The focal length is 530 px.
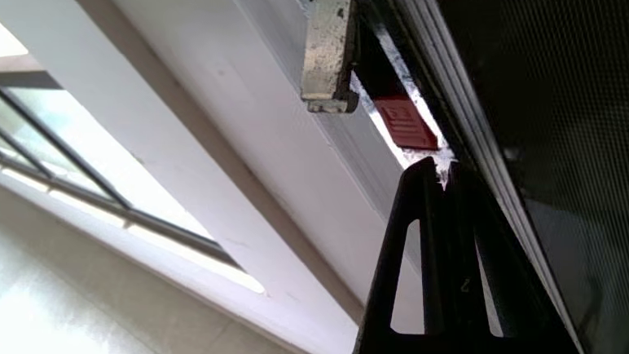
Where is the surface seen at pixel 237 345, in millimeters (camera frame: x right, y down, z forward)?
(-302, 678, 2175)

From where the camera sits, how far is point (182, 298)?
2510 mm

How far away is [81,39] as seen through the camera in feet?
2.815

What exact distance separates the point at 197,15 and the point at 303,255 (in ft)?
1.736

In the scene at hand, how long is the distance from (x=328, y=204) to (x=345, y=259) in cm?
17.9

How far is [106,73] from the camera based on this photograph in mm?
903

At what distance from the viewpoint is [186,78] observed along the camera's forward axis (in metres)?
0.812

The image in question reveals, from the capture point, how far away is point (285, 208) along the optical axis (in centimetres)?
95.8

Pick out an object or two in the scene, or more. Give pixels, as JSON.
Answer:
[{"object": "metal latch plate", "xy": [327, 51]}]

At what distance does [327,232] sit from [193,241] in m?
1.000

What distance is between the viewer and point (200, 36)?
682mm

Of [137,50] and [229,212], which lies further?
[229,212]

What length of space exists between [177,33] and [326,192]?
0.293 metres

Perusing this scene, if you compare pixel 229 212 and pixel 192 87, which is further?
pixel 229 212

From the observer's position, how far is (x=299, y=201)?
34.77 inches

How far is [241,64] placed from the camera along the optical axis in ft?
2.193

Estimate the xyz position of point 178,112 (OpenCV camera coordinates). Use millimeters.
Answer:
(-206, -101, 858)
